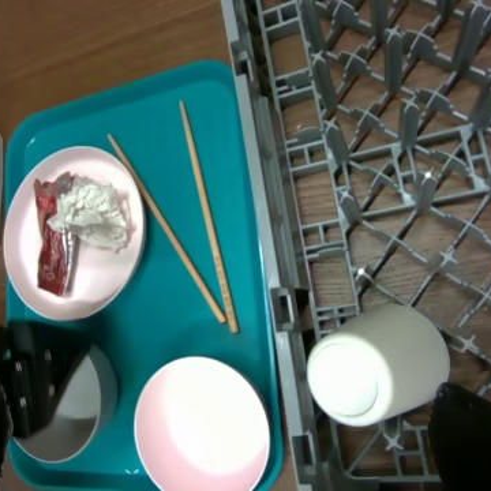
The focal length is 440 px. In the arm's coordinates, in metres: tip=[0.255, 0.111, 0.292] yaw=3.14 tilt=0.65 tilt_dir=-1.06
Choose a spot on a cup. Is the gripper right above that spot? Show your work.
Cup: at (377, 370)
Going straight down, the gripper lands at: (326, 338)
Error right in the image ≈ 0.029 m
Error up in the image ≈ -0.017 m
Image right, in the arm's axes = (cos(yaw), sin(yaw)) = (cos(3.14), sin(3.14)) = (-1.000, 0.002)
Image up, in the arm's axes = (-sin(yaw), cos(yaw)) = (-0.002, -1.000)
Move = error right * image right + error up * image up = 0.029 * (-1.000, 0.002) + (-0.017) * (-0.002, -1.000) = (-0.029, 0.017) m
Target = tip + move = (0.255, 0.111) + (-0.029, 0.017) = (0.226, 0.128) m
Length of the move = sqrt((-0.029)^2 + 0.017^2) = 0.034 m
Lined up (within 0.02 m)? 0.034 >= 0.02, so no
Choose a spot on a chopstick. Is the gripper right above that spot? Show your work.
Chopstick: at (143, 190)
Going straight down, the gripper lands at: (326, 338)
Error right in the image ≈ -0.195 m
Error up in the image ≈ 0.137 m
Image right, in the arm's axes = (cos(yaw), sin(yaw)) = (cos(3.14), sin(3.14)) = (-1.000, 0.002)
Image up, in the arm's axes = (-sin(yaw), cos(yaw)) = (-0.002, -1.000)
Move = error right * image right + error up * image up = -0.195 * (-1.000, 0.002) + 0.137 * (-0.002, -1.000) = (0.195, -0.137) m
Target = tip + move = (0.255, 0.111) + (0.195, -0.137) = (0.450, -0.026) m
Length of the move = sqrt(0.195^2 + (-0.137)^2) = 0.238 m
Lined up (within 0.02 m)? 0.238 >= 0.02, so no
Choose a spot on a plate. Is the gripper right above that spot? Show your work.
Plate: at (104, 270)
Going straight down, the gripper lands at: (326, 338)
Error right in the image ≈ -0.240 m
Error up in the image ≈ 0.054 m
Image right, in the arm's axes = (cos(yaw), sin(yaw)) = (cos(3.14), sin(3.14)) = (-1.000, 0.002)
Image up, in the arm's axes = (-sin(yaw), cos(yaw)) = (-0.002, -1.000)
Move = error right * image right + error up * image up = -0.240 * (-1.000, 0.002) + 0.054 * (-0.002, -1.000) = (0.240, -0.054) m
Target = tip + move = (0.255, 0.111) + (0.240, -0.054) = (0.495, 0.057) m
Length of the move = sqrt(0.240^2 + (-0.054)^2) = 0.246 m
Lined up (within 0.02 m)? 0.246 >= 0.02, so no
